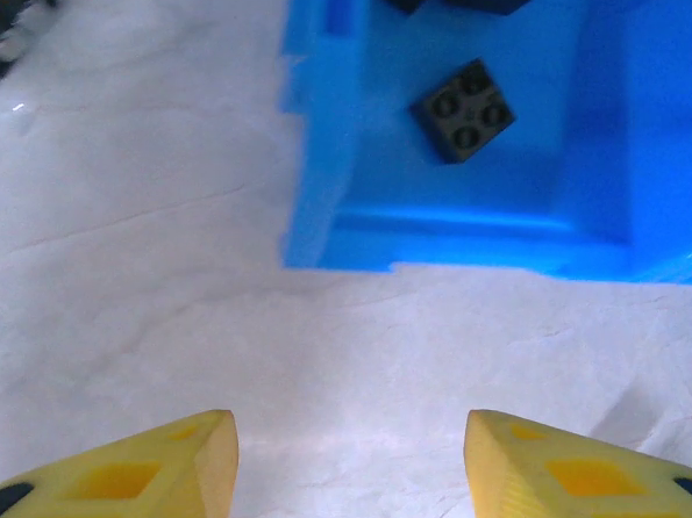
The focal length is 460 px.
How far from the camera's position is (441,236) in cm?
16.9

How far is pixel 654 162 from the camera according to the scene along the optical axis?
17.4 centimetres

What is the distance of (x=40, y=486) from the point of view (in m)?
0.06

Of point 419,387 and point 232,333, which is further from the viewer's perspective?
point 419,387

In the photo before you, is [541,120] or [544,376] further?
[544,376]

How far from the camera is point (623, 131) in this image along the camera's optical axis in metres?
0.19

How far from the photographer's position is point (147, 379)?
210 millimetres

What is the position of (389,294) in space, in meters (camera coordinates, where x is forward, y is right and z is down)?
(0.226, 0.021, 0.018)

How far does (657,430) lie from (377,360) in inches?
7.46

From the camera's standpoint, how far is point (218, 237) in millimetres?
205

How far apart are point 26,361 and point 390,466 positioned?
0.18 metres

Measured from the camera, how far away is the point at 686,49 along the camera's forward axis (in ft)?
0.54

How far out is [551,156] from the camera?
22.6cm

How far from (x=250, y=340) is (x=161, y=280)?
49mm

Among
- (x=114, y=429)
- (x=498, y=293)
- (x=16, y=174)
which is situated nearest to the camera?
(x=16, y=174)

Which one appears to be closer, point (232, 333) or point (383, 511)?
point (232, 333)

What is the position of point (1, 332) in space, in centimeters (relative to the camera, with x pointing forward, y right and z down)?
(19.4, -14.8, 3.2)

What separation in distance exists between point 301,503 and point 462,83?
22.0cm

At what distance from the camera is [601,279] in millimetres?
183

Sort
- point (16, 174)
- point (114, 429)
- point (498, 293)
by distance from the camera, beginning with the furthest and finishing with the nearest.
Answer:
point (498, 293) → point (114, 429) → point (16, 174)

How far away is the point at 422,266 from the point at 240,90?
0.12m

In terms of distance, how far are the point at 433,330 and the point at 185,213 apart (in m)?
0.13

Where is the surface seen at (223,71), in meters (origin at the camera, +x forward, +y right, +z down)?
(0.193, -0.052, -0.080)
